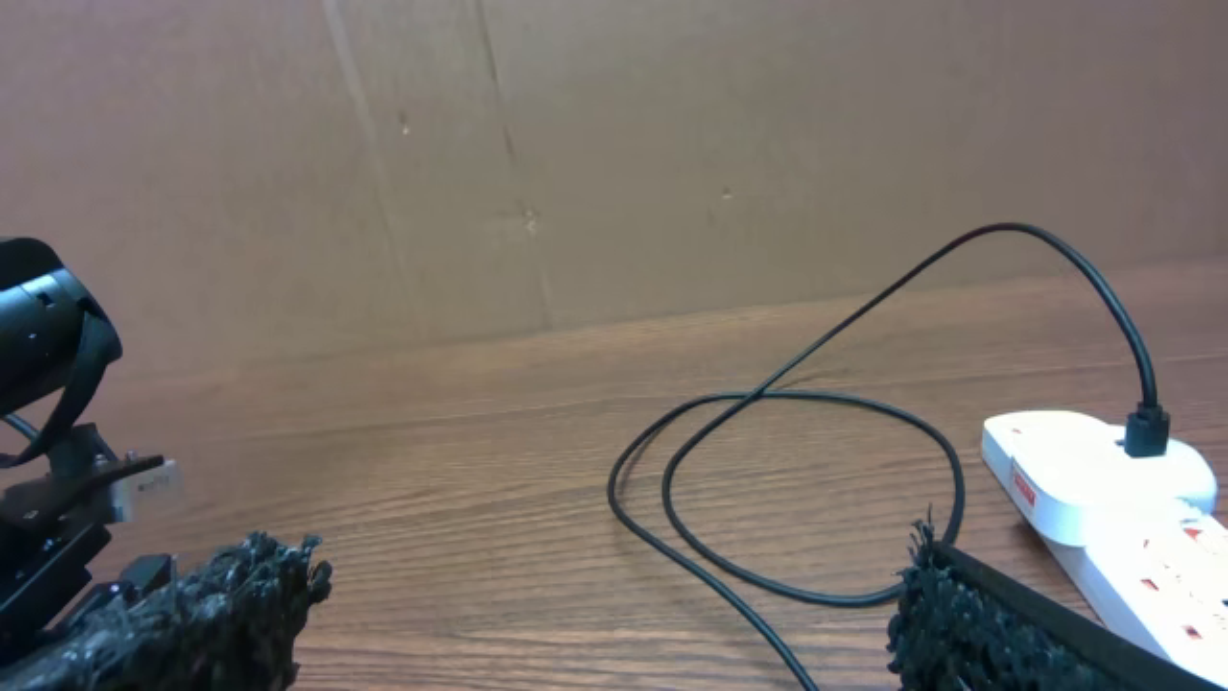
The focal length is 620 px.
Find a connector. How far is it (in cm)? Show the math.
Pixel: (1148, 419)
Endpoints: (1147, 405), (1147, 455)
Size in pixels = 455 - 405 = 50 px
Physical size ~ 2.2 cm
Depth = focal length * physical size / size in pixels = 620 * 2.2 / 50 = 27.3 cm
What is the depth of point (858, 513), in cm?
34.6
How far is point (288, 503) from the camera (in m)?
0.452
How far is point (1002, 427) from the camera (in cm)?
33.8
